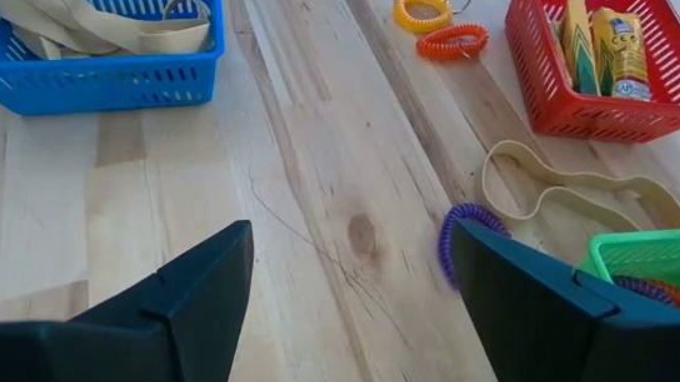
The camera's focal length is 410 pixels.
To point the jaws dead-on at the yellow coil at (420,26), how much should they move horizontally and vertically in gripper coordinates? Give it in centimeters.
The alignment correction needed for the yellow coil at (420,26) in the gripper frame is 7.3 centimeters right and 4.5 centimeters up.
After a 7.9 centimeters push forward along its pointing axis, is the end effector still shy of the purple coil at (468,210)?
Yes.
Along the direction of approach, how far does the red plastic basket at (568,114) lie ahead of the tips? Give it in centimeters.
Something like 17.3 centimeters.
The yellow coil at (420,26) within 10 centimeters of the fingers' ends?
No.
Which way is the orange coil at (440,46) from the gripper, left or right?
It's right for the orange coil at (440,46).
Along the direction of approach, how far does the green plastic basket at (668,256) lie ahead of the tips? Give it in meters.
0.094 meters along the approach axis.
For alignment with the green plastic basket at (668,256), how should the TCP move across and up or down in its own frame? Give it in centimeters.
The gripper should go 18.1 centimeters right and 7.0 centimeters down.
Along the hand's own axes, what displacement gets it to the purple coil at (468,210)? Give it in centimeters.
In the end effector's own frame, reaching the purple coil at (468,210) takes a move of 8.2 centimeters right, 6.2 centimeters down and 13.5 centimeters forward.
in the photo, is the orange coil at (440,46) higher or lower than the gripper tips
The orange coil at (440,46) is higher in the photo.
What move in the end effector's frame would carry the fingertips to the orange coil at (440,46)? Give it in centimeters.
In gripper coordinates, the offset from the fingertips to the orange coil at (440,46) is 8.6 centimeters right, 3.0 centimeters up and 24.7 centimeters forward.
